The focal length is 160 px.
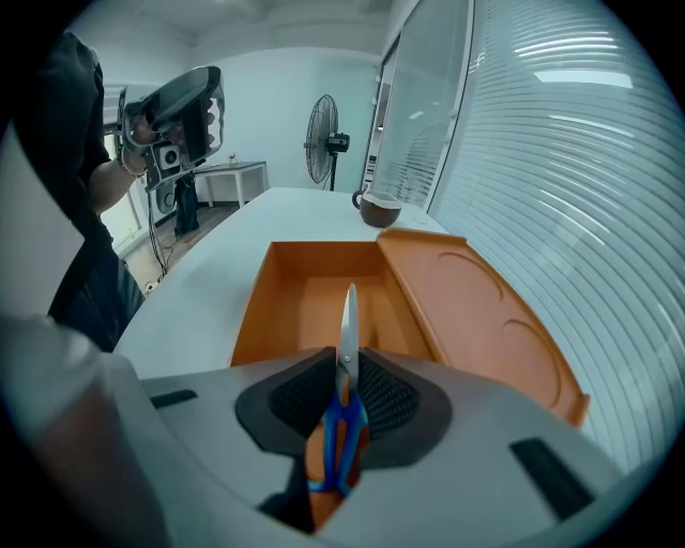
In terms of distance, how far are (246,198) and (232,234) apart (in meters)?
2.647

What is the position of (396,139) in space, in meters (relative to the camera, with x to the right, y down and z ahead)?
(0.322, -0.853, 0.864)

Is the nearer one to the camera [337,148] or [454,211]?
[454,211]

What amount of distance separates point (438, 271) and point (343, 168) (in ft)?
7.622

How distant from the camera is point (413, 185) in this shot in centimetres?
69.6

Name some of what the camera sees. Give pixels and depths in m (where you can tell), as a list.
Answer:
- steel blades (348, 320)
- open lid (471, 311): 0.108 m
- fan (320, 145)
- mug (378, 209): 0.343 m

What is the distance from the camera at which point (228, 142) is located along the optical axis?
165.3 centimetres

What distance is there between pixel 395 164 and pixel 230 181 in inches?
101.60

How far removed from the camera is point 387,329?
6.42 inches

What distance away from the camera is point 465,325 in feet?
0.321

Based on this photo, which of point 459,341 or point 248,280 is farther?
point 248,280

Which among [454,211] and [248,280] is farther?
[454,211]

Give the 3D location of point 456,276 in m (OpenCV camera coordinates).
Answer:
(0.107, 0.007, 0.141)

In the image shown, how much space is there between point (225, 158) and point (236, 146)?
0.289 m

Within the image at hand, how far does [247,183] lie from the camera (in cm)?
207.9

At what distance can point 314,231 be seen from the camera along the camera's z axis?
1.053 feet

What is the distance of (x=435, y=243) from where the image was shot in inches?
7.34

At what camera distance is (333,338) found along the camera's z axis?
150mm
